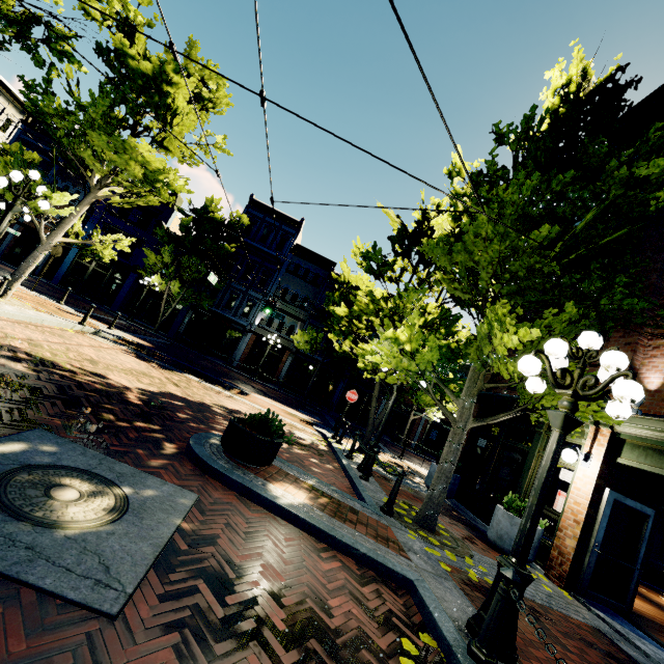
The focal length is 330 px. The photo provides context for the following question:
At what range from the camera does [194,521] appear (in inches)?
141

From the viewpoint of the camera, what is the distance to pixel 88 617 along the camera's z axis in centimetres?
206

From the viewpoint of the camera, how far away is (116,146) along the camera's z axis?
9750 millimetres

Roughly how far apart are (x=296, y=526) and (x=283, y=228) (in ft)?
94.0

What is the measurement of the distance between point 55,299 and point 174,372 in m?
11.2

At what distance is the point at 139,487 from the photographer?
3.71 meters

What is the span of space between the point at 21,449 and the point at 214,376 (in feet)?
44.3

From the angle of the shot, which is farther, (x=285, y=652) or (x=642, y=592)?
(x=642, y=592)

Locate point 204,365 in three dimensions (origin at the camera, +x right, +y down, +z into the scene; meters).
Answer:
(-7.40, 1.96, 19.33)

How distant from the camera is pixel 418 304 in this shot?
11.7m

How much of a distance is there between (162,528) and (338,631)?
1.87 metres

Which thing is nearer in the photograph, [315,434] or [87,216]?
[315,434]

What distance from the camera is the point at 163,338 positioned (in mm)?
23391

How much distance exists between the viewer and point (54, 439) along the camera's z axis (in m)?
3.88

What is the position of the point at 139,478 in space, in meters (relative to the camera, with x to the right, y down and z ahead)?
(-2.25, 1.72, 3.88)

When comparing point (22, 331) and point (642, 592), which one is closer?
point (22, 331)

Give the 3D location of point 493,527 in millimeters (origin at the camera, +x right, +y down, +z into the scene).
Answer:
(3846, 4662, 7914)

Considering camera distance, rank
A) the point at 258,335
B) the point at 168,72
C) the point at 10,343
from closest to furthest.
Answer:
the point at 10,343 → the point at 168,72 → the point at 258,335

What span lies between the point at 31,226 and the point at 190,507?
34.9 metres

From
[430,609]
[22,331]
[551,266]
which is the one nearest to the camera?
[430,609]

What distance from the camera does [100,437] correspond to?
4.50 meters

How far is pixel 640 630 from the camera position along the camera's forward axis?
625 cm

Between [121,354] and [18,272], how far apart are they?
3.84 meters
